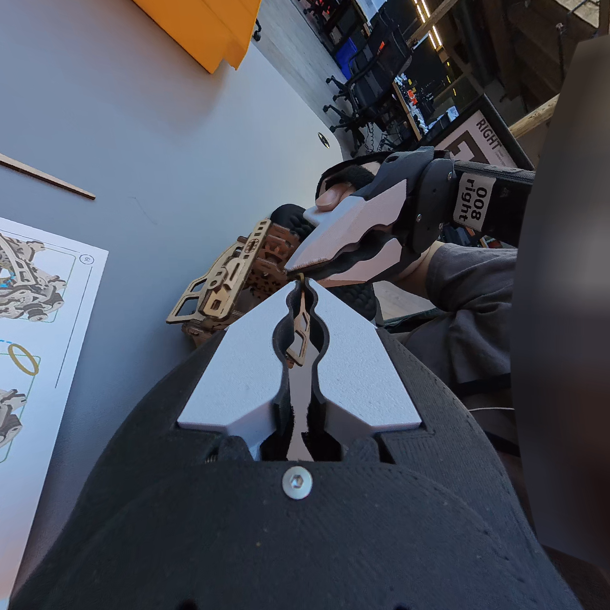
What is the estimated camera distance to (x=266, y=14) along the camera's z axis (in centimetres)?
290.1

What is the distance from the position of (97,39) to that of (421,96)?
4.653m

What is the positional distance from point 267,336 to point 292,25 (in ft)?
16.822

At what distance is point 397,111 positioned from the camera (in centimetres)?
323.0

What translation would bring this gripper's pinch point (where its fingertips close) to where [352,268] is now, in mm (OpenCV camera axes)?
(33, -11, 22)

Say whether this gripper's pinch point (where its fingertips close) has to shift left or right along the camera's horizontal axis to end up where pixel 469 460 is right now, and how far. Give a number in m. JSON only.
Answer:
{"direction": "right", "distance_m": 0.037}

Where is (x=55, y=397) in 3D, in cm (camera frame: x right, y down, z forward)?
(-11.1, 4.2, 11.4)

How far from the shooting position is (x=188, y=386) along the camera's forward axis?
7.5 centimetres

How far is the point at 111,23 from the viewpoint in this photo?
227 millimetres

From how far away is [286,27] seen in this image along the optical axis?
3247 mm

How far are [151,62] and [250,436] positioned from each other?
0.347 meters

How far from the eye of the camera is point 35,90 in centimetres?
16.1

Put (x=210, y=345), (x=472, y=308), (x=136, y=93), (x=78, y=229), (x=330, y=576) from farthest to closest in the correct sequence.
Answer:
1. (x=472, y=308)
2. (x=136, y=93)
3. (x=78, y=229)
4. (x=210, y=345)
5. (x=330, y=576)

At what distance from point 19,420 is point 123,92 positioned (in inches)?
9.67

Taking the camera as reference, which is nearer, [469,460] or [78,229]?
[469,460]

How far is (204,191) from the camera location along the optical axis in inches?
9.12

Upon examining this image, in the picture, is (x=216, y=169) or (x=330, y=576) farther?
(x=216, y=169)

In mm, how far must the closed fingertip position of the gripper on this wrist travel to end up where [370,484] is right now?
115

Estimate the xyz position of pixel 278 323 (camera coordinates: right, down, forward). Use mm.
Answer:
(-10, 7, 99)

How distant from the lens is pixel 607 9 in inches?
123.53

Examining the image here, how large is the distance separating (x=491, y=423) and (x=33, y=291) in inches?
16.14

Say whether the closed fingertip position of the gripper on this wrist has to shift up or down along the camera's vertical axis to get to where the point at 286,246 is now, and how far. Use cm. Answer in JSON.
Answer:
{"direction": "up", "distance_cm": 2.3}

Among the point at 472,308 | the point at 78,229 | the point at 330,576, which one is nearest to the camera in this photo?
the point at 330,576

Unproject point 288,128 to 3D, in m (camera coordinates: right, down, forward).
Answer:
(-0.027, -0.288, 0.417)

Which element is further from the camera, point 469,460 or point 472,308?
point 472,308

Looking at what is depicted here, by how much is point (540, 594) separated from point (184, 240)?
0.226 metres

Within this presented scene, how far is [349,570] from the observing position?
40 millimetres
